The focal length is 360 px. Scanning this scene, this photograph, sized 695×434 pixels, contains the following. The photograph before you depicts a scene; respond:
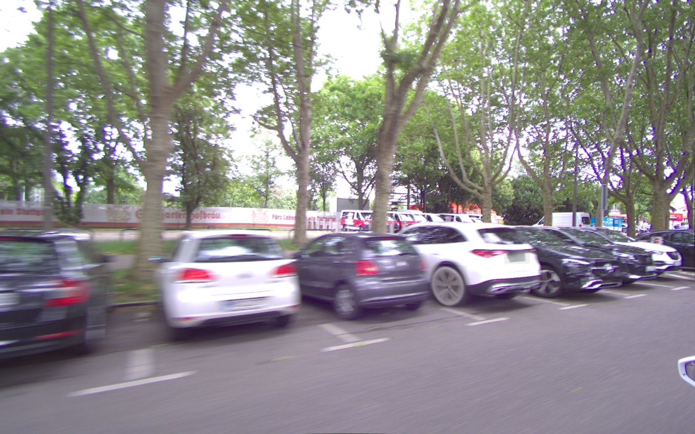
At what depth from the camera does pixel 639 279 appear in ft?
33.3

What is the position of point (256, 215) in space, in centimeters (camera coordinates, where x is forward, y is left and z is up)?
(4029, 1057, 46)

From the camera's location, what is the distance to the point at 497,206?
5497 centimetres

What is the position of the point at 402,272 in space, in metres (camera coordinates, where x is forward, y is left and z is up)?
(5.87, -0.86, -0.83)

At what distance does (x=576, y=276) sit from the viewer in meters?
7.53

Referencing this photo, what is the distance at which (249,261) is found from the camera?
15.6 feet

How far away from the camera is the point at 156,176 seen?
8.70 metres

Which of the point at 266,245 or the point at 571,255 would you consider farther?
the point at 571,255

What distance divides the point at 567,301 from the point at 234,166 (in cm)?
4573

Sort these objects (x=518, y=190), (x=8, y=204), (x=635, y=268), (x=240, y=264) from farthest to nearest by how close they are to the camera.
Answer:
(x=518, y=190) → (x=8, y=204) → (x=635, y=268) → (x=240, y=264)

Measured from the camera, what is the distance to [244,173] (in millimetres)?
44796

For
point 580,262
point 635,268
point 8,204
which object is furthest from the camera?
point 8,204

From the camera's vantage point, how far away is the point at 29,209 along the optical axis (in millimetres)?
30688

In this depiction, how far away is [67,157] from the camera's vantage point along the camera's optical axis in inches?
1194

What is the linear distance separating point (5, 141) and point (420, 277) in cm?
4024

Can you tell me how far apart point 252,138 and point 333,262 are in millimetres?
41902

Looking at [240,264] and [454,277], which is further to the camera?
[454,277]

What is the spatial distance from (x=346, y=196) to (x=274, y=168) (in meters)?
13.9

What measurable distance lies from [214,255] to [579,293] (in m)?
7.71

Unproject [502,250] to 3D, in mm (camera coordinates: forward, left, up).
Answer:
(6688, -2868, -557)

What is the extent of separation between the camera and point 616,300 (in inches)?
291

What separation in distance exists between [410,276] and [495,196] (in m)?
52.3

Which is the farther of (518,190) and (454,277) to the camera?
(518,190)
